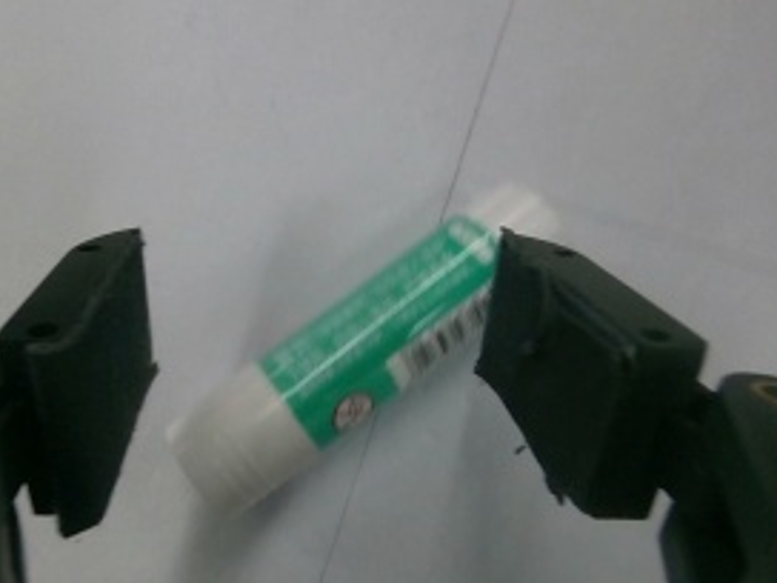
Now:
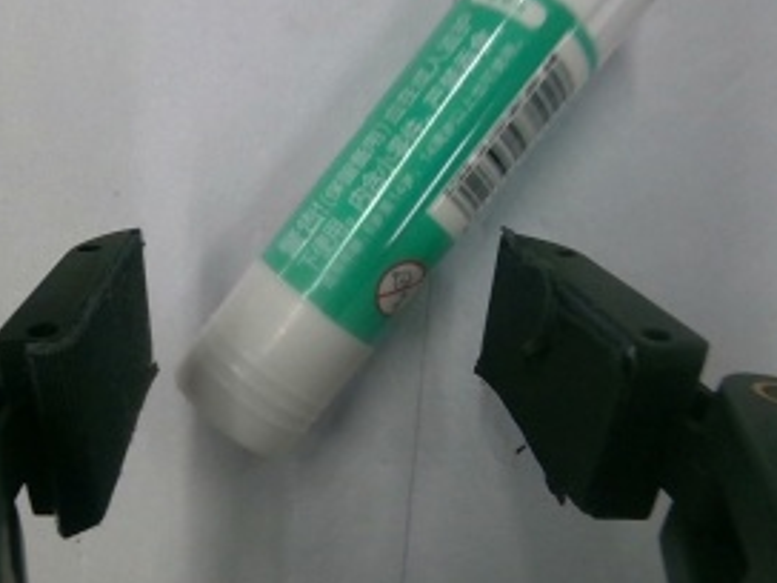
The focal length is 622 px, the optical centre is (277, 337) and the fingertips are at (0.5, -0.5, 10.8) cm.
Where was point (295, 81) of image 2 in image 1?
[315, 244]
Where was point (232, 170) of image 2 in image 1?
[251, 292]
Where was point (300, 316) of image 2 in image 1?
[275, 411]
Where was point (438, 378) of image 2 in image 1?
[371, 476]
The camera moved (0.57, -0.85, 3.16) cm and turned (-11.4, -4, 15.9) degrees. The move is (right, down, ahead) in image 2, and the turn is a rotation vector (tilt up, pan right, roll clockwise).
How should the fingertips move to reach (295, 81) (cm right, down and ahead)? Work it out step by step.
Match in image 1: (315, 244)
Lens distortion: small
With the camera's turn undone = (315, 244) rotated by (11.4, 4, -15.9) degrees = (315, 99)
Shift in x = 315 - 295 = 20 px
Pixels from centre = 315 - 277 = 38 px
Depth = (focal length * move right - pixels from centre * move ahead) / shift = (622 * 0.57 - 38 * 3.16) / 20 = (354.54 - 120.08) / 20 = 234.46 / 20 = 11.7 cm
Right of the camera = (x - centre x) * depth / focal length = (295 - 277) * 11.7 / 622 = 0.3 cm
Down from the camera = (y - centre y) * depth / focal length = (81 - 337) * 11.7 / 622 = -4.8 cm
Offset = (right, down, depth) - fingertips = (0.3, -4.8, 11.7) - (0.5, -0.5, 10.8) = (-0.2, -4.3, 0.9) cm
Between the fingers? no
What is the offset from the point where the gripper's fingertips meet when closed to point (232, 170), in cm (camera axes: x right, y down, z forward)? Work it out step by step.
Match in image 1: (251, 292)
Lens distortion: small
With the camera's turn undone = (251, 292) rotated by (11.4, 4, -15.9) degrees = (265, 169)
Shift in x = 265 - 232 = 33 px
Pixels from centre = 265 - 277 = -12 px
Depth = (focal length * move right - pixels from centre * move ahead) / shift = (622 * 0.57 - (-12) * 3.16) / 33 = (354.54 - (-37.92)) / 33 = 392.46 / 33 = 11.9 cm
Right of the camera = (x - centre x) * depth / focal length = (232 - 277) * 11.9 / 622 = -0.9 cm
Down from the camera = (y - centre y) * depth / focal length = (170 - 337) * 11.9 / 622 = -3.2 cm
Offset = (right, down, depth) - fingertips = (-0.9, -3.2, 11.9) - (0.5, -0.5, 10.8) = (-1.4, -2.7, 1.1) cm
Between the fingers? no
